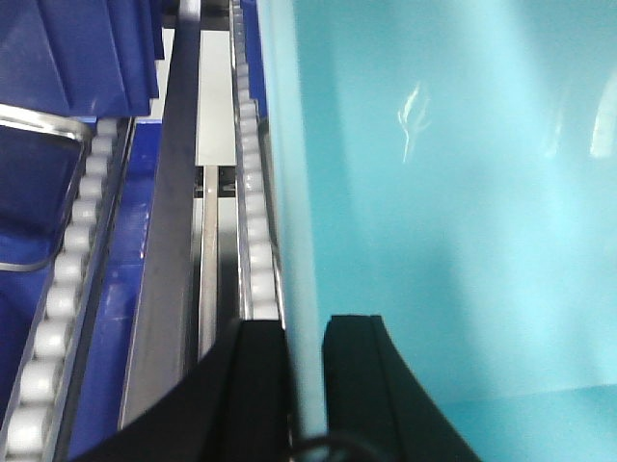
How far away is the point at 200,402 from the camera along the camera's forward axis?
3.06 inches

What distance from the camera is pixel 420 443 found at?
0.231 ft

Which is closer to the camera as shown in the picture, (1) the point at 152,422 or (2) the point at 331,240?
(1) the point at 152,422

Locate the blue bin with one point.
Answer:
(434, 212)

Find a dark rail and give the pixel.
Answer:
(173, 221)

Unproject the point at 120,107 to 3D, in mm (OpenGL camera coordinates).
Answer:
(-201, 117, -547)

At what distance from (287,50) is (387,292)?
0.114m

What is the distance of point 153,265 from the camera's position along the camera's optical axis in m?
0.398

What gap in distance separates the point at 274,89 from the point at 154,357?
26.1cm

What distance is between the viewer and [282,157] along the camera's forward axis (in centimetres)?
13.8

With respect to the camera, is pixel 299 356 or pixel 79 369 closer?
pixel 299 356

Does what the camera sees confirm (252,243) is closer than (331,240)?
No

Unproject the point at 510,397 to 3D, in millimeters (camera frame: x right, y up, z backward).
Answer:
(88, -78, -198)

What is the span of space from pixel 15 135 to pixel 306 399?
558mm

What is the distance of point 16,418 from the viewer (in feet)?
1.099

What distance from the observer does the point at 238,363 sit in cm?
9.2

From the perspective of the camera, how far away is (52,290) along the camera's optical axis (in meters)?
0.415

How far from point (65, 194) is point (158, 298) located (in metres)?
0.206

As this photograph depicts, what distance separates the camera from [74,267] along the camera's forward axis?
433 mm
